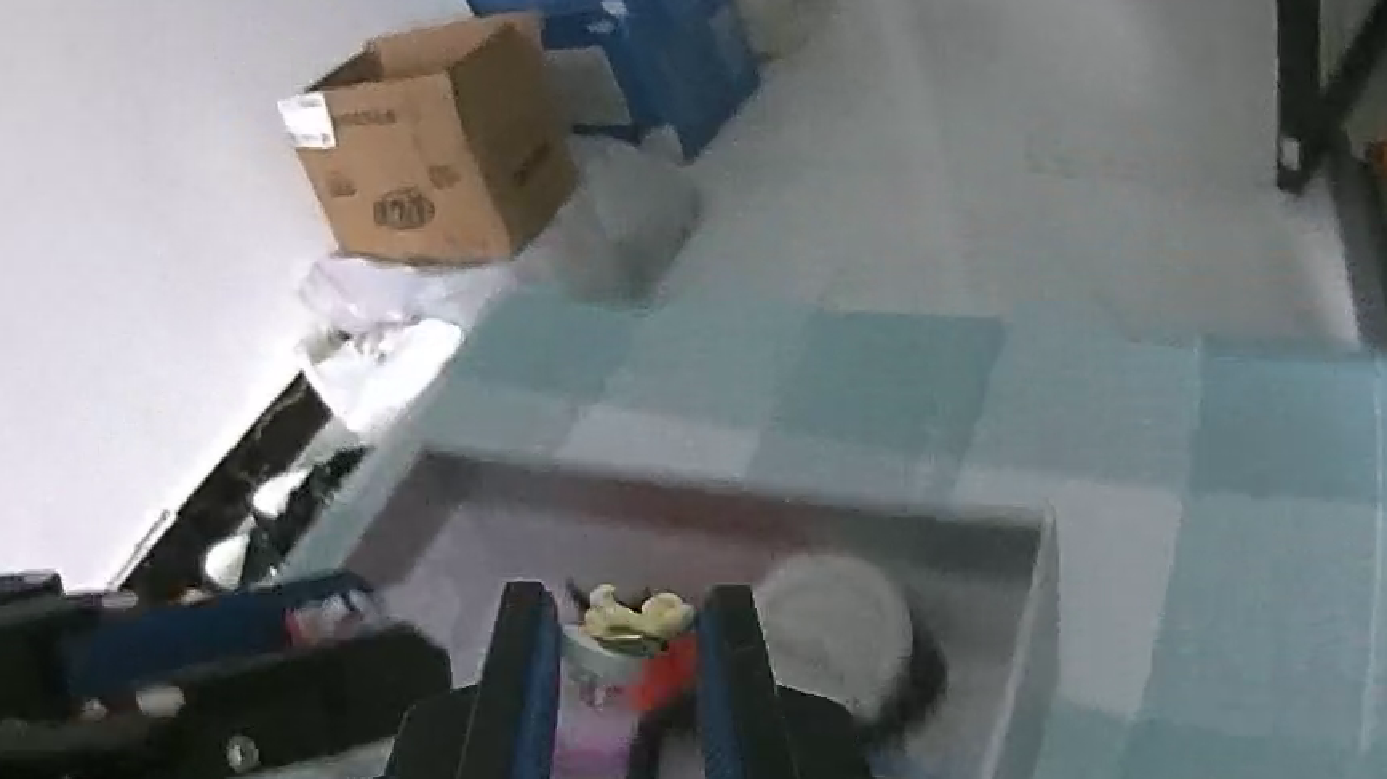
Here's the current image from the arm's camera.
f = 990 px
1. Report the depth value at the box @ (429, 143). Round it.
About 98 centimetres.
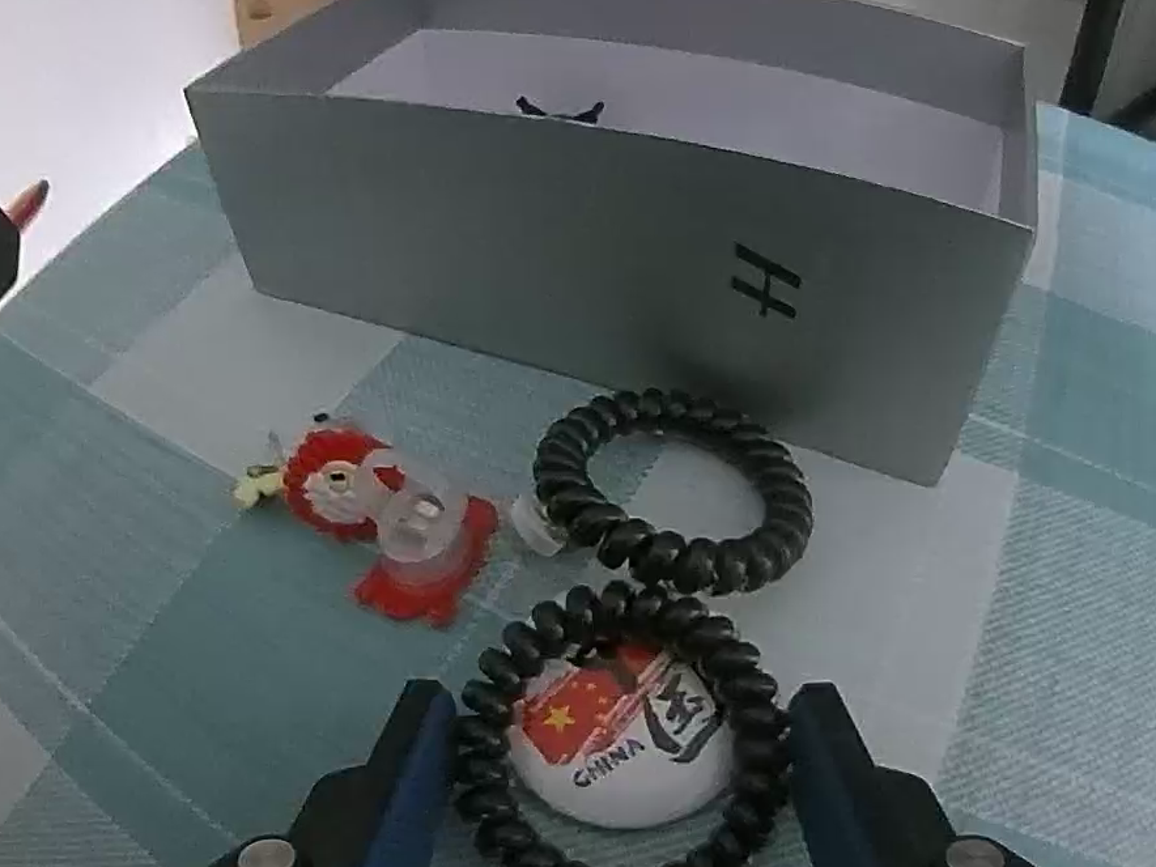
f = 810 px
2. Report the depth value at the box @ (795, 208). Round it.
About 12 centimetres.
